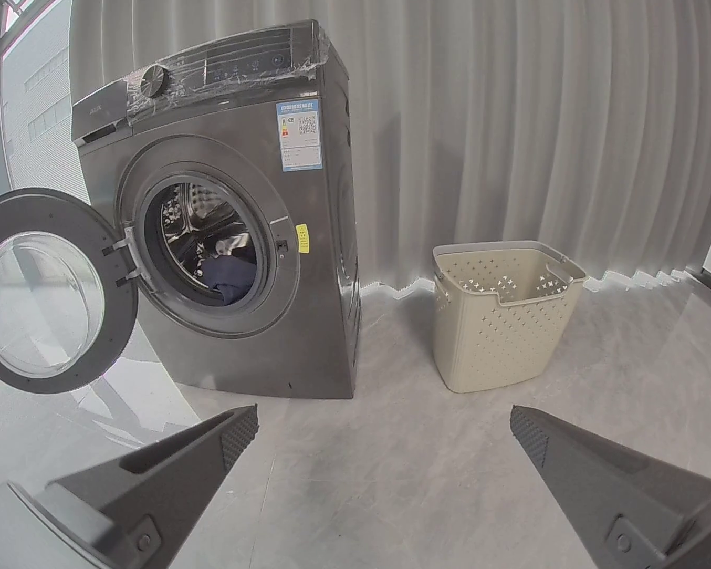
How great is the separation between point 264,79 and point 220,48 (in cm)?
10.5

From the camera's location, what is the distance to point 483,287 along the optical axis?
78.9 cm

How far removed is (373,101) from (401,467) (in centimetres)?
108.4

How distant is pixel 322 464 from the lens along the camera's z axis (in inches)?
22.40

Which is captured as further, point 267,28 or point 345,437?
point 345,437

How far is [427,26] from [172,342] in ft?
4.113

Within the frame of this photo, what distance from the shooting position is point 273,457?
0.585 meters

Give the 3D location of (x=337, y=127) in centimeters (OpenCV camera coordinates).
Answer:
(-3.8, -29.9, 47.6)

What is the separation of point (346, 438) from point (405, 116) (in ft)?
3.264

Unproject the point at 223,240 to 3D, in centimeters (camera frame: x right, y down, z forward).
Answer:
(-43.5, -14.0, 84.7)

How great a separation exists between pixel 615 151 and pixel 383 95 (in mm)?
979

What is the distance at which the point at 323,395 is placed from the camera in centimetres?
70.4

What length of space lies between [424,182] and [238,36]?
0.795 m

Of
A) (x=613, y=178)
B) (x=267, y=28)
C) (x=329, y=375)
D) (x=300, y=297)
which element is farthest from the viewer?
(x=613, y=178)

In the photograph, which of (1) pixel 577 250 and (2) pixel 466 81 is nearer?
(2) pixel 466 81

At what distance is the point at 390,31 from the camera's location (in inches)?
26.88

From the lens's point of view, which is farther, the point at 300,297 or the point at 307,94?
the point at 300,297

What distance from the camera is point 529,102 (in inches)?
28.27

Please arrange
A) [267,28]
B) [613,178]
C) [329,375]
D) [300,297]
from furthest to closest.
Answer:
[613,178] > [329,375] > [300,297] > [267,28]

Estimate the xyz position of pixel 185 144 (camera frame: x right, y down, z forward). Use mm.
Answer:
(-304, -242, 406)

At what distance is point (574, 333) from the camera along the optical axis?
2.692ft

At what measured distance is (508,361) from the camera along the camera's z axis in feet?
2.074

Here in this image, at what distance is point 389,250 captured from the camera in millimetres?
1107
